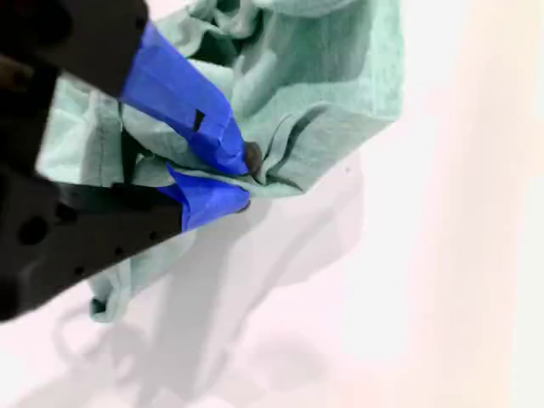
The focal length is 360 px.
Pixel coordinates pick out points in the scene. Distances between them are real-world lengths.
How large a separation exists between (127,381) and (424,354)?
153 millimetres

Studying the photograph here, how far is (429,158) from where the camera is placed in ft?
0.637

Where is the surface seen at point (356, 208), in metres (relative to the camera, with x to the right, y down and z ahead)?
(0.035, 0.007, 0.195)

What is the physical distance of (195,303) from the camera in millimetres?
199

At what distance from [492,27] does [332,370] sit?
21.4 cm

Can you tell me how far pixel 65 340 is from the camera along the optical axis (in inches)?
8.22

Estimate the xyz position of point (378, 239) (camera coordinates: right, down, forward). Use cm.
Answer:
(4.6, 2.4, 19.0)

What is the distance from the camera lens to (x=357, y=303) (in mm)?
185

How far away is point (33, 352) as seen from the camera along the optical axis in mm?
211

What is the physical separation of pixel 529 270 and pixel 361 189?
8.8 centimetres

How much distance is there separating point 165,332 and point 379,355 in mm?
112

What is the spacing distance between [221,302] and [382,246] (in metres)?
0.091

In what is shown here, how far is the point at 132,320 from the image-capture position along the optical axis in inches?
8.02

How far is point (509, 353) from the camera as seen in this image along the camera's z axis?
0.558ft

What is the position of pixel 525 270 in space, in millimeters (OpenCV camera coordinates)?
(110, 38, 176)

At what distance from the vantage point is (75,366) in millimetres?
204

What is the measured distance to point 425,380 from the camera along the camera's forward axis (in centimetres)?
17.3

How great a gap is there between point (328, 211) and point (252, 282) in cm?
5.9
